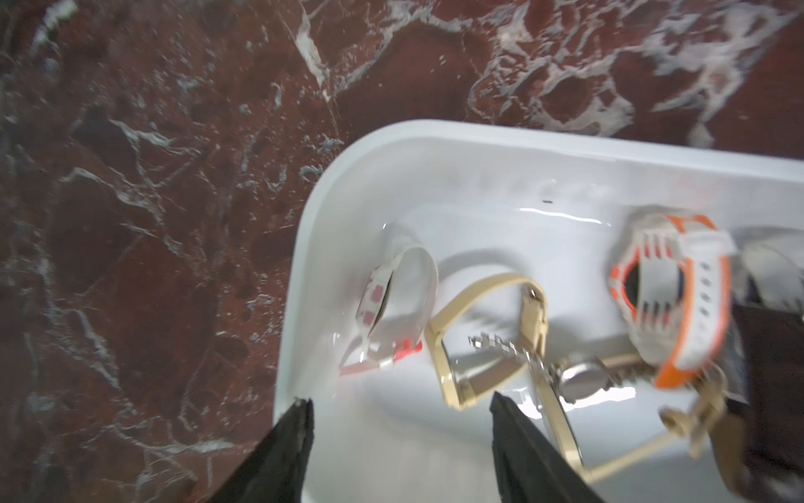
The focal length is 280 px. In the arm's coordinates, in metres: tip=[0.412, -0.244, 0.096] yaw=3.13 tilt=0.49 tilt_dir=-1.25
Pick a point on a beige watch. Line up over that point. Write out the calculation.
Beige watch: at (465, 392)
Going straight down, the gripper lands at: (419, 347)
Error right in the picture ~ 0.023 m
Error up in the picture ~ -0.020 m
Picture right, in the arm's axes = (cos(yaw), sin(yaw)) = (cos(3.13), sin(3.13)) = (-1.000, 0.012)
Picture up, in the arm's axes = (-sin(yaw), cos(yaw)) = (-0.012, -1.000)
Move = error right * picture right + error up * picture up = 0.023 * (-1.000, 0.012) + (-0.020) * (-0.012, -1.000) = (-0.023, 0.020) m
New position = tip + move = (0.412, -0.244) + (-0.023, 0.020) = (0.389, -0.224) m
Length of the move = sqrt((-0.023)**2 + 0.020**2) = 0.030 m
Lined up to begin with (within 0.02 m)? 0.030 >= 0.02, so no
